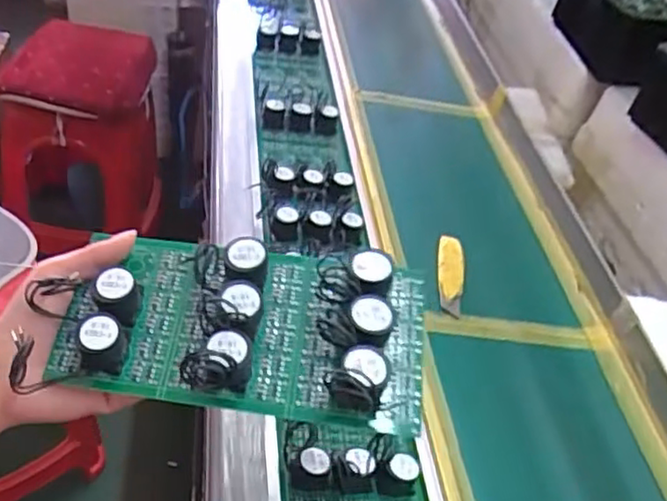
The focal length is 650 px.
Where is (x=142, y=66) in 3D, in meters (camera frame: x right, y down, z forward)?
(-0.442, -0.412, 1.488)

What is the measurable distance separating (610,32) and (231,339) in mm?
745

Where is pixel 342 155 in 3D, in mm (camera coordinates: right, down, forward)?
(2, -106, 799)

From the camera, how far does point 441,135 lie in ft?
2.862

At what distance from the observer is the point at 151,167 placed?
157.5 cm

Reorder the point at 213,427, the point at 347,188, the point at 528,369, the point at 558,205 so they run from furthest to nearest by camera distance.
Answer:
the point at 558,205, the point at 347,188, the point at 528,369, the point at 213,427

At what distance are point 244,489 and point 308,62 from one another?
681mm

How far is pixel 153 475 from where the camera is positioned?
1229 mm

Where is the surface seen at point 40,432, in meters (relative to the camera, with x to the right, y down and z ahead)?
(-0.490, 0.303, 0.988)

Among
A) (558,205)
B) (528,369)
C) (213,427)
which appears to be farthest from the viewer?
(558,205)

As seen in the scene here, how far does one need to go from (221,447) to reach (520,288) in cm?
50.6

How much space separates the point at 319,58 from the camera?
3.156 feet

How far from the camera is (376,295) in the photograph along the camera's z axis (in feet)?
1.173

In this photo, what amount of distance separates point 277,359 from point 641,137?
0.639m

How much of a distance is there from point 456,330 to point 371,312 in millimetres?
264

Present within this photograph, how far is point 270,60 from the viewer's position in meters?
0.956

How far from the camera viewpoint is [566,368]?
1.996ft

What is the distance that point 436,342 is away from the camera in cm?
59.8

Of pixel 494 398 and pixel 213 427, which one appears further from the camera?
pixel 494 398

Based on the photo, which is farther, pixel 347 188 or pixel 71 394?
pixel 347 188

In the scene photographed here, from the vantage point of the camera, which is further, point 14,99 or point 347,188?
point 14,99

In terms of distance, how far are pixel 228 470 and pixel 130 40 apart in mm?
1356

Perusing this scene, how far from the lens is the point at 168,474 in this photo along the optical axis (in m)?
1.235
